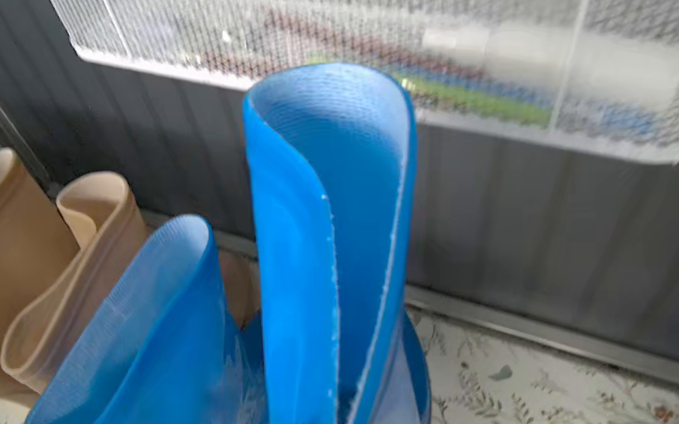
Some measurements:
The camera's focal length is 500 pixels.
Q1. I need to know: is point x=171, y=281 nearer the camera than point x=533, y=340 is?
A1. yes

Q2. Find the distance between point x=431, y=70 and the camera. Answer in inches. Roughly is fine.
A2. 11

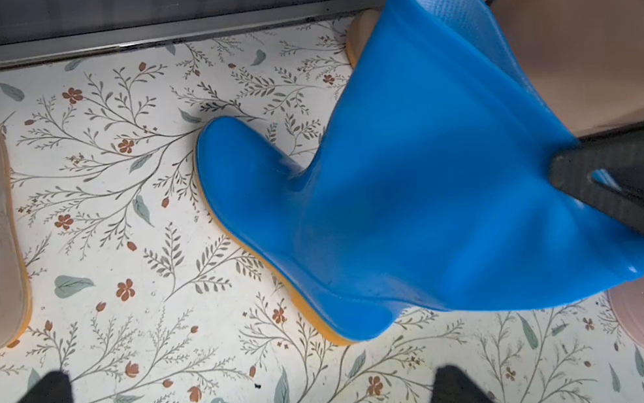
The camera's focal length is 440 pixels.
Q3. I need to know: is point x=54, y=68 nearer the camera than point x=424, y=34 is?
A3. no

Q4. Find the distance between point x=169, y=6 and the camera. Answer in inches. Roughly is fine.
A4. 19

